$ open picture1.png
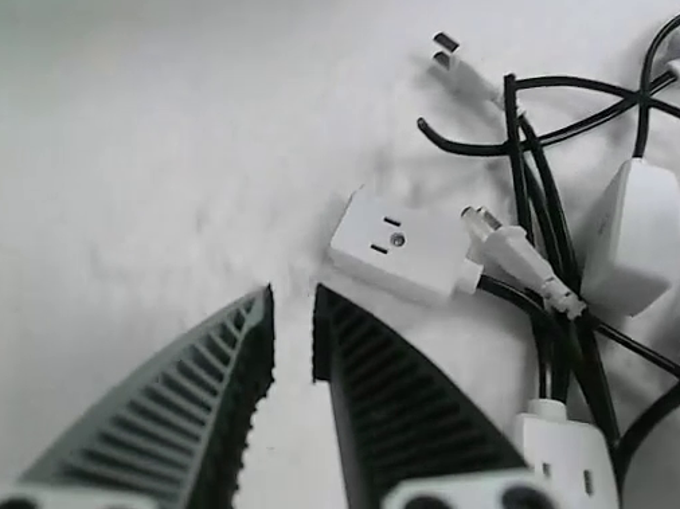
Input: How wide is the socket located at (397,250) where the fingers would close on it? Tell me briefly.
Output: Maybe 0.033m.
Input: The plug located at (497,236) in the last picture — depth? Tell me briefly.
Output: Around 0.222m.
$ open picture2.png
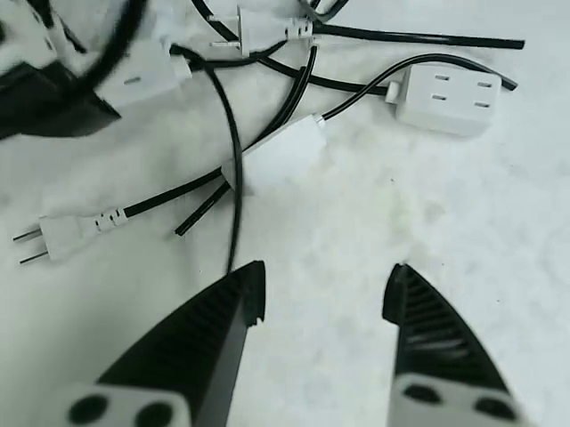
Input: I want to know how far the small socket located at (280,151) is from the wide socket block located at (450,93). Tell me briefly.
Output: Around 0.094m.
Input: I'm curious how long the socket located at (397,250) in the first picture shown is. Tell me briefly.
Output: I'd guess 0.056m.
